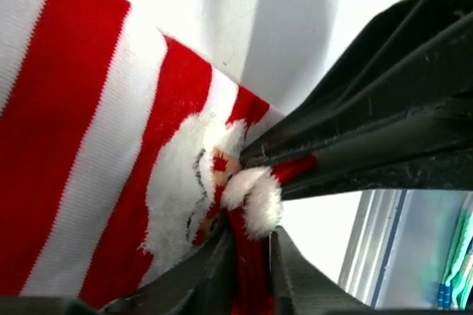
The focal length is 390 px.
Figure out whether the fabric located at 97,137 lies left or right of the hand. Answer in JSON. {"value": "left"}
